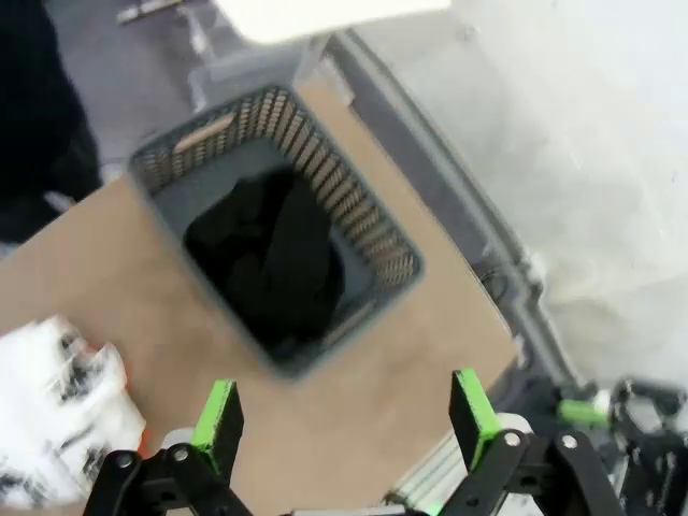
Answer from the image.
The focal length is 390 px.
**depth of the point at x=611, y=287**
141 cm

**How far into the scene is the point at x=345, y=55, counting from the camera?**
177 cm

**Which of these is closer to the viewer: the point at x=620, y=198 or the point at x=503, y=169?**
The point at x=620, y=198

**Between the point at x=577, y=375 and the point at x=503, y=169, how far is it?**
121 cm

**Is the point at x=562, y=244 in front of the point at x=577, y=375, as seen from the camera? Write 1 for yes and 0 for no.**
1

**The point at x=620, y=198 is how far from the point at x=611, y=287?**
43 cm

